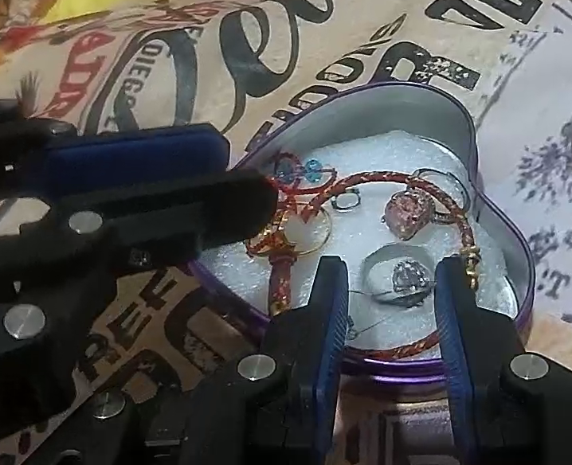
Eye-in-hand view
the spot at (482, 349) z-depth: 8 cm
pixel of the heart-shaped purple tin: (464, 136)
